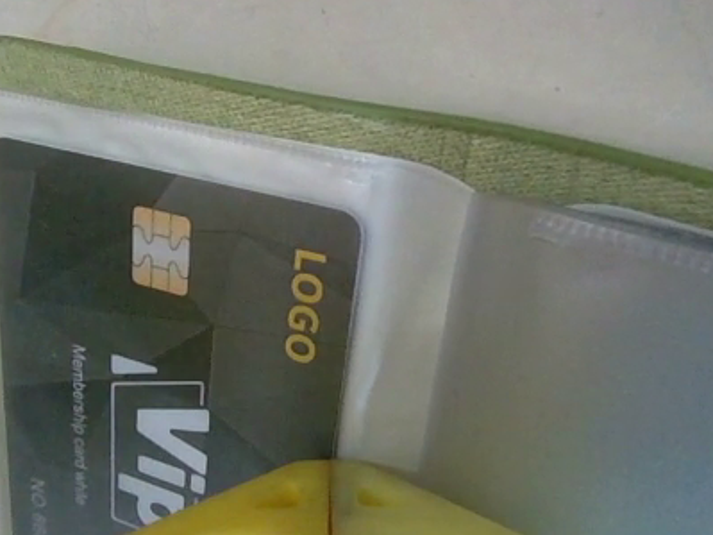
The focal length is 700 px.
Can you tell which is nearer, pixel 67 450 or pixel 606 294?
pixel 606 294

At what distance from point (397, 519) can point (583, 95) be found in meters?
0.05

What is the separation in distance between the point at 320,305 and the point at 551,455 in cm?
3.2

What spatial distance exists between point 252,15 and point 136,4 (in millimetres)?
21

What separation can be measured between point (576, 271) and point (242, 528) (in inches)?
1.77

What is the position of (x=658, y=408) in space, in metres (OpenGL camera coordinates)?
(0.033, -0.015, -0.078)

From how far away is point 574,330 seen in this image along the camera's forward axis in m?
0.08

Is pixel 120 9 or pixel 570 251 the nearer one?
pixel 570 251

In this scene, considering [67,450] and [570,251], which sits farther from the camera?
[67,450]

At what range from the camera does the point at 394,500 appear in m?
0.08

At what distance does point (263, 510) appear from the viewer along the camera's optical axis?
3.03 inches

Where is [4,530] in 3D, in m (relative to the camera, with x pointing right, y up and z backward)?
(-0.067, -0.050, -0.130)

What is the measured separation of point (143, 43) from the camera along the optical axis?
3.98 inches

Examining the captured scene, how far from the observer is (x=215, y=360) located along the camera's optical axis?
0.10 m

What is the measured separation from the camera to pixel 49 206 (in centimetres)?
10.0

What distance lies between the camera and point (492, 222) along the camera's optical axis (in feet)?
0.27

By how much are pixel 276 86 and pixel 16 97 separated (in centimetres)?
3.9

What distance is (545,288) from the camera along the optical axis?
0.263ft

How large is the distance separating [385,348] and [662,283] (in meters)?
0.03

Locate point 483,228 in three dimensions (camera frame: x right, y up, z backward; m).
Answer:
(0.014, 0.005, -0.082)

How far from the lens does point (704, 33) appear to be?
6.9 cm
